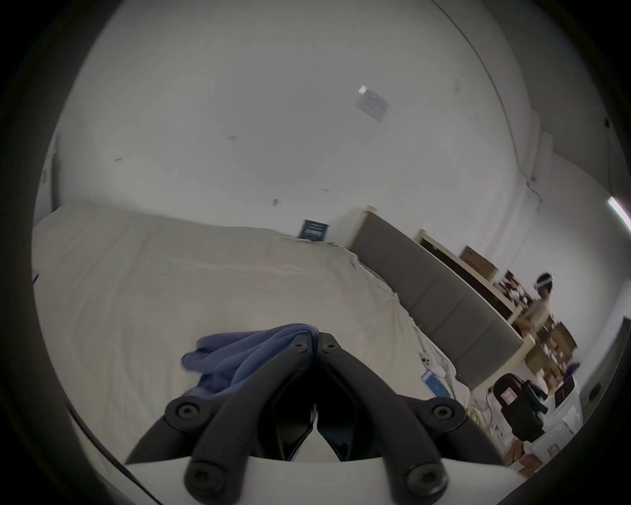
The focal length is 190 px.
**What is the distance between the camera and pixel (x=406, y=286)? Reply in plain English.**
It's roughly 0.840 m from the lens.

**Does pixel (x=315, y=263) lie farther from the camera than pixel (x=475, y=215)?**
no

**What distance separates pixel (x=170, y=296) from the camera? Reply in plain English.**
Estimated at 0.427 m.

**which is deeper pixel (x=374, y=147) or pixel (x=459, y=274)
Reply in plain English.**
My answer is pixel (x=459, y=274).

**How far away from the viewer does pixel (x=441, y=316) sit? Reply in plain English.**
That's 0.641 m.

